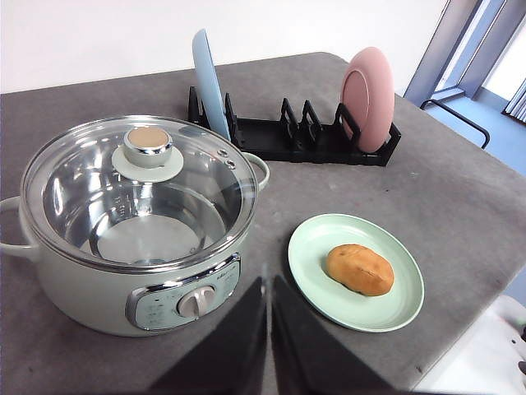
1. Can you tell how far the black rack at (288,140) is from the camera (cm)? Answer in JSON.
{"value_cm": 76.8}
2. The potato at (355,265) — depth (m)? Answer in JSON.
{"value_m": 0.506}
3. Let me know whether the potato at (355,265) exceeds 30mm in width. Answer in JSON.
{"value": true}
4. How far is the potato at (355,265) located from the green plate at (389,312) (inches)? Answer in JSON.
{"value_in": 3.3}
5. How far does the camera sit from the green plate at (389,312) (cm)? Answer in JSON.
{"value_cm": 51.6}
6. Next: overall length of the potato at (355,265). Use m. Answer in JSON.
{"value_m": 0.093}
